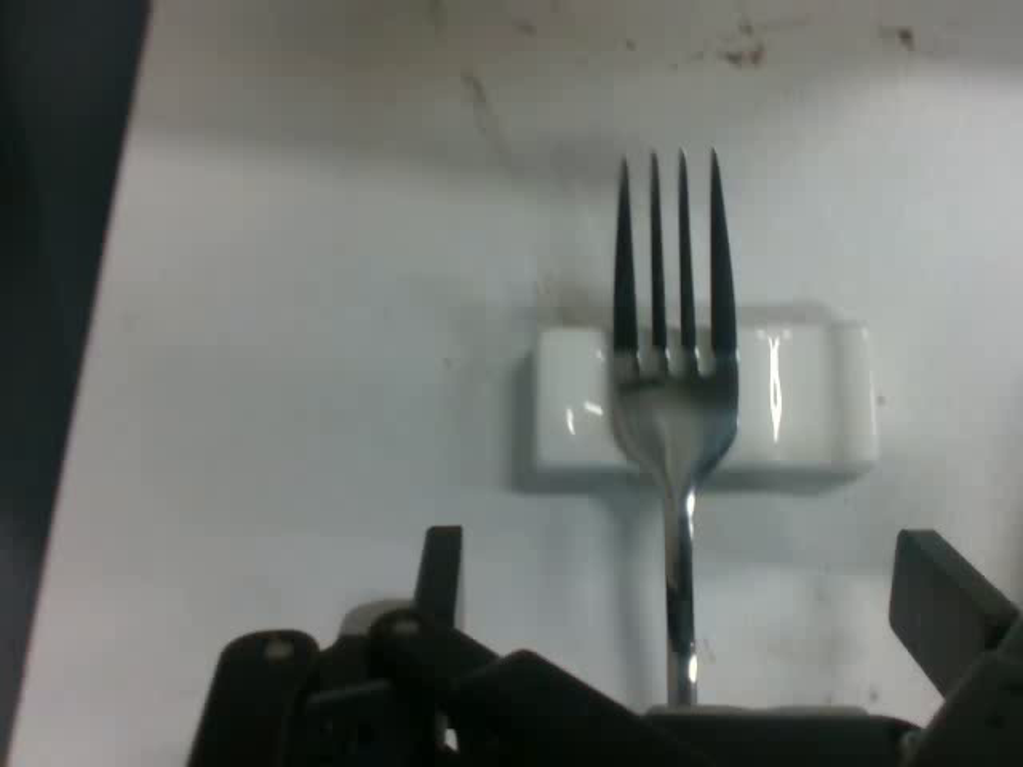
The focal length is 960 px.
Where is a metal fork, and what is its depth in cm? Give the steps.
Position in the image: (676, 408)
Opposite edges: (616, 429), (736, 429)
Span in pixels = 736 - 616 = 120 px
True span ≈ 2.5 cm
Depth = focal length · true span / span in pixels = 960 · 2.5 / 120 = 20.0 cm
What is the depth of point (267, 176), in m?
0.241
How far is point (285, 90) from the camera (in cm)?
24.4
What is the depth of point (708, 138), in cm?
23.0
